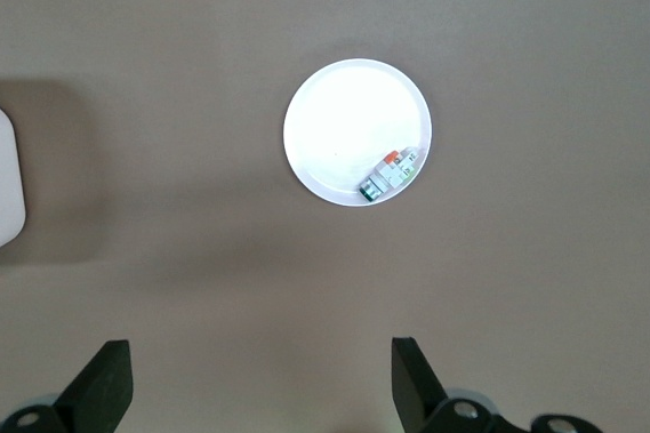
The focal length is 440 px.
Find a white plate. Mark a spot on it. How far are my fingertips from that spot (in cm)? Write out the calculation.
Where the fingertips would meet: at (261, 345), depth: about 16.4 cm
White plate: at (358, 111), depth: about 56.4 cm
Ahead = object depth - fingertip depth = 56.4 - 16.4 = 40.0 cm
Right of the fingertips: about 9.7 cm
Down from the fingertips: about -15.3 cm
Straight-line distance = sqrt(ahead^2 + right^2 + down^2) = sqrt(40.0^2 + 9.7^2 + (-15.3)^2) = 43.9 cm
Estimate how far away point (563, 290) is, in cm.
59.8
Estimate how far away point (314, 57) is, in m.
0.556
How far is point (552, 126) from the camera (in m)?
0.557
